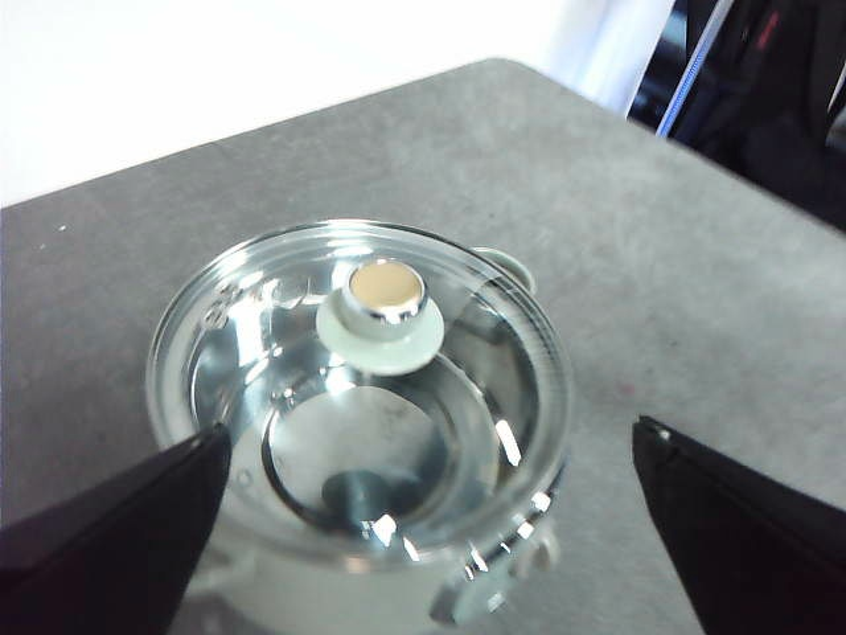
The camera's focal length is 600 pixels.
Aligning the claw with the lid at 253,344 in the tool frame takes 116 mm left and 81 mm down.
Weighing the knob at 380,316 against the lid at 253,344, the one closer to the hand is the knob.
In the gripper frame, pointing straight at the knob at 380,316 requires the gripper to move down.
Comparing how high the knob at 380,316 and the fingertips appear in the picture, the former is higher.
